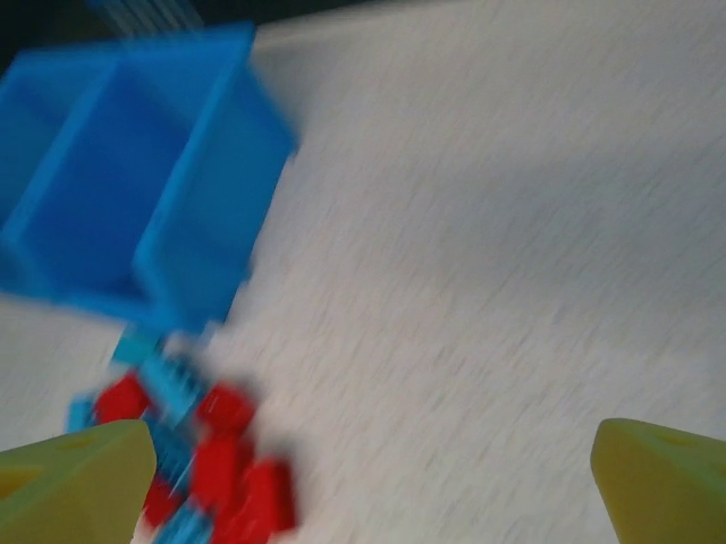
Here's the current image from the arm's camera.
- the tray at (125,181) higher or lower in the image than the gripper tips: higher
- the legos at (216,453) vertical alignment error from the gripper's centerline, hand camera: down: 0.173 metres
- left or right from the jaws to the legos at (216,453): left
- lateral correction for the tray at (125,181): left
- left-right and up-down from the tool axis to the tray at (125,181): left: 0.236 metres / down: 0.035 metres
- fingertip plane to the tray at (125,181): 0.356 metres
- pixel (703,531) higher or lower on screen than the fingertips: lower
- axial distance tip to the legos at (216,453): 0.151 metres
